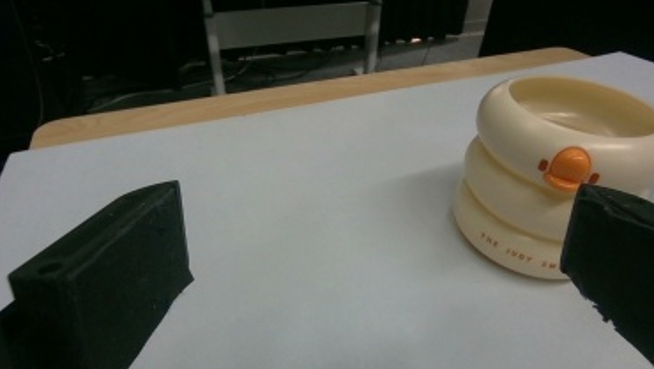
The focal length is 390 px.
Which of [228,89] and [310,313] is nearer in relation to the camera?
[310,313]

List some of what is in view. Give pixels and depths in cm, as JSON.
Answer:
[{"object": "orange button", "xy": [570, 166], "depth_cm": 17.8}]

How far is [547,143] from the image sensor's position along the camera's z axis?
7.25 inches

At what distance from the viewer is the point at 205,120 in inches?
16.47

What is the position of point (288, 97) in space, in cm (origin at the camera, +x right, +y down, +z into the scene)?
(-4.6, -10.6, 47.0)

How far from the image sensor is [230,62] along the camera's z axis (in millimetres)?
2036

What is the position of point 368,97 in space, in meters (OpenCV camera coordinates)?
(0.047, -0.098, 0.432)

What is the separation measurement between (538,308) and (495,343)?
39mm

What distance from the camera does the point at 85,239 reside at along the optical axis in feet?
0.213

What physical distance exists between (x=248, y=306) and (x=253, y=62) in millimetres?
2040

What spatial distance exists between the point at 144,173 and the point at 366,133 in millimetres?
199

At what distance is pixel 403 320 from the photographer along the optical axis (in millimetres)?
211

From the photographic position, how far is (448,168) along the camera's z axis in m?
0.327

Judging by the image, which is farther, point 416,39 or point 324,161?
point 416,39

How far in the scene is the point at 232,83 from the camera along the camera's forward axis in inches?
74.80

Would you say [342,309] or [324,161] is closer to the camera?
[342,309]

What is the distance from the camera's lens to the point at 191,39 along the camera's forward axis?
1.869 meters

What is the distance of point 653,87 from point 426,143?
0.363 meters
